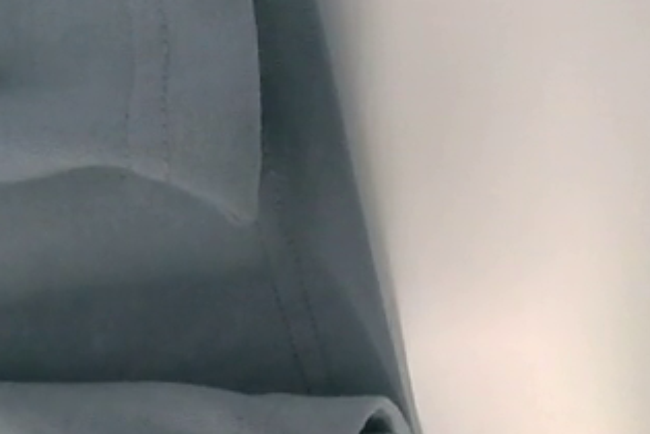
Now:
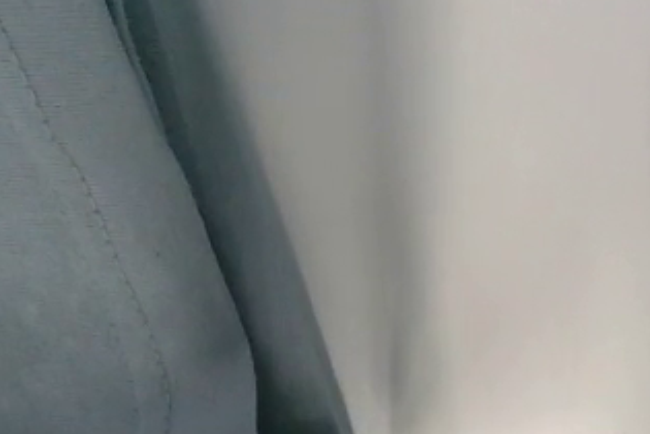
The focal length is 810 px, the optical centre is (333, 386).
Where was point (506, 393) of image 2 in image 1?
[506, 52]
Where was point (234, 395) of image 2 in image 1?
[236, 30]
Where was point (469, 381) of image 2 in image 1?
[470, 35]
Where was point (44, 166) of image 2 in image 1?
out of view
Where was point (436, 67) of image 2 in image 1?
out of view
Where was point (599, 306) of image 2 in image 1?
out of view
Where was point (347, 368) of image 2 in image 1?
[350, 16]
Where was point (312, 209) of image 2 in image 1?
out of view
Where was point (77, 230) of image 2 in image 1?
out of view
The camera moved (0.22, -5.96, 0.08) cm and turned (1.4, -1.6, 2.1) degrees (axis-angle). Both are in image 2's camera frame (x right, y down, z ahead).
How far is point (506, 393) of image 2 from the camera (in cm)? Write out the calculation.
Match in image 1: (506, 52)
Lens distortion: small
With the camera's turn undone = (506, 52) rotated by (-1.4, 1.6, -2.1) degrees = (516, 66)
Parallax in y = 66 − 393 = -327 px
Pixels from centre = 66 − 386 = -320 px
Depth = (focal length × move down − pixels from centre × move ahead) ÷ parallax = (810 × (-5.96) − (-320) × 0.08) ÷ (-327) = (-4827.6 − (-25.6)) ÷ (-327) = -4802 ÷ (-327) = 14.7 cm
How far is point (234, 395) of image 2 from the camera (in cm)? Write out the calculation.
Match in image 1: (236, 30)
Lens distortion: small
With the camera's turn undone = (236, 30) rotated by (-1.4, 1.6, -2.1) degrees = (247, 58)
Parallax in y = 58 − 395 = -337 px
Pixels from centre = 58 − 386 = -328 px
Depth = (focal length × move down − pixels from centre × move ahead) ÷ parallax = (810 × (-5.96) − (-328) × 0.08) ÷ (-337) = (-4827.6 − (-26.24)) ÷ (-337) = -4801.36 ÷ (-337) = 14.2 cm
